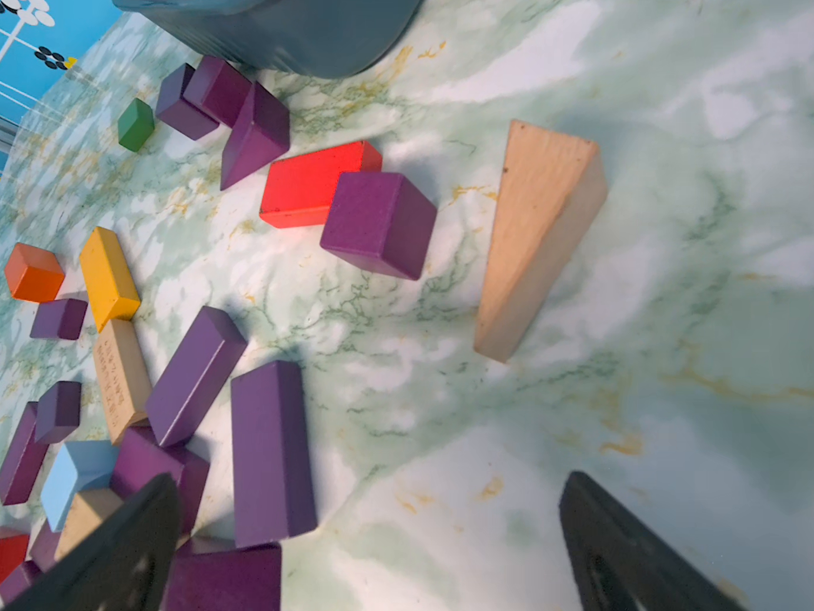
Query: What's the forward offset of the long purple bar from the fingertips along the tool axis (cm)?
Result: 4.3 cm or so.
Query: gripper to the red block move?? left right up down fwd back
(in cm)
Result: 2.0 cm to the left, 4.2 cm up and 11.2 cm forward to reach the red block.
Query: What's the left-right and up-down distance between where the gripper is pointing and the tan wedge (cm)?
Result: 4.5 cm to the right and 5.0 cm up should do it.
Query: How far ahead, along the approach direction, is the tan wedge from the gripper fingers (cm)?
Result: It's 3.5 cm.
Query: Should you shift left or right to be lined up with the long purple bar?
Result: Pretty sure it's left.
